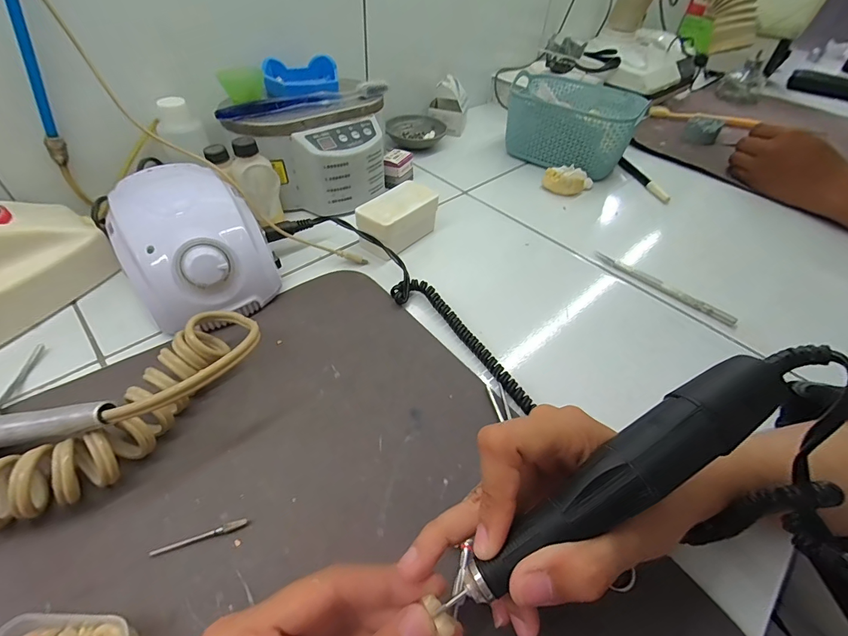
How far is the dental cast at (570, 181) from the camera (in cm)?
50.9
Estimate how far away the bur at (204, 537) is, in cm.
21.6
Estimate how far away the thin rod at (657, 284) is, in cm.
38.7
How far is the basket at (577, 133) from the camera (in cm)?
55.2
